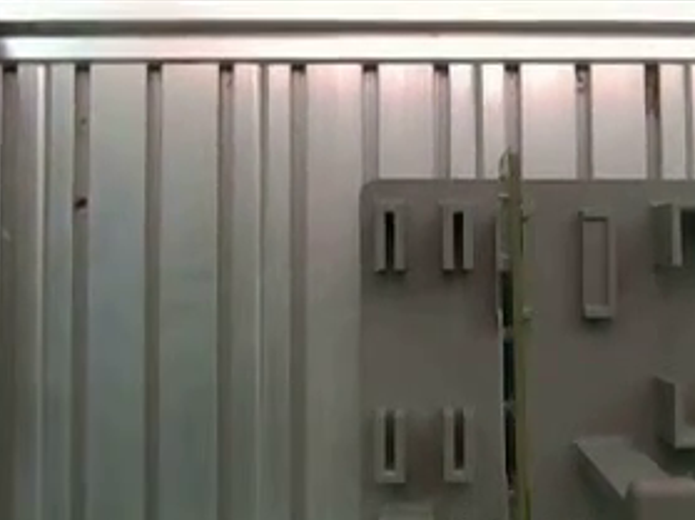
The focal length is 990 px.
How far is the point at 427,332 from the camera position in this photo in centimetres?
53.9

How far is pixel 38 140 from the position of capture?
562mm

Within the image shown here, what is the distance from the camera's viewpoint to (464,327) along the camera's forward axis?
538mm

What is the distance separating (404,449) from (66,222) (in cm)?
22.3

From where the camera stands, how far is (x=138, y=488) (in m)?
0.558

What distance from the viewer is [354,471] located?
549mm

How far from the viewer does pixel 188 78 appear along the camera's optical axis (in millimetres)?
556

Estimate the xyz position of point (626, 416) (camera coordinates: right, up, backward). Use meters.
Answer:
(0.152, -0.086, -0.532)

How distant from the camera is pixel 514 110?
546 millimetres

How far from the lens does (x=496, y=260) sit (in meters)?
0.530

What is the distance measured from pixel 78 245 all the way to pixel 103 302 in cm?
3.5

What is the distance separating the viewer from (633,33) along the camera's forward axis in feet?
1.778

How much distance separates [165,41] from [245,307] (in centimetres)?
15.5

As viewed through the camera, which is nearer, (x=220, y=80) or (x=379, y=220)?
(x=379, y=220)

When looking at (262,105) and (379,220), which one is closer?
(379,220)

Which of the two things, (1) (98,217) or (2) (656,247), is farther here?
(1) (98,217)

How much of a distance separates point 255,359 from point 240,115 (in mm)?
135

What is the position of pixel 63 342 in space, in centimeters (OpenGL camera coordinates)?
(-15.3, -4.4, -56.0)

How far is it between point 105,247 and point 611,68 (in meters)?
0.298

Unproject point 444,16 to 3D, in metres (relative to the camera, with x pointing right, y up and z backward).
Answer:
(0.055, 0.137, -0.545)

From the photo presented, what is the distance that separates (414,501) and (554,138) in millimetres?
213
